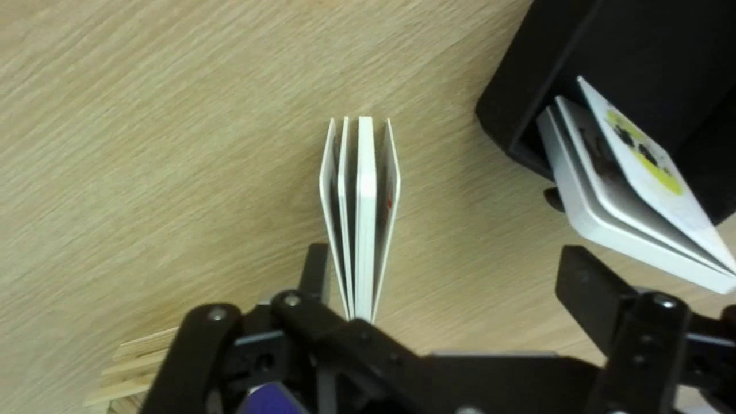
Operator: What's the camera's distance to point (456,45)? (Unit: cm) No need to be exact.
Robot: 25 cm
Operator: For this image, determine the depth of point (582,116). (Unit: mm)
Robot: 238 mm
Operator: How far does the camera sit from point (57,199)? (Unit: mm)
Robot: 293 mm
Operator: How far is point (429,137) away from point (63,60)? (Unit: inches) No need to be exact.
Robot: 9 in
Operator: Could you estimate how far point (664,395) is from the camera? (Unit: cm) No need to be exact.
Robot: 7 cm
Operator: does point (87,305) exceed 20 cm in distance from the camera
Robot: yes
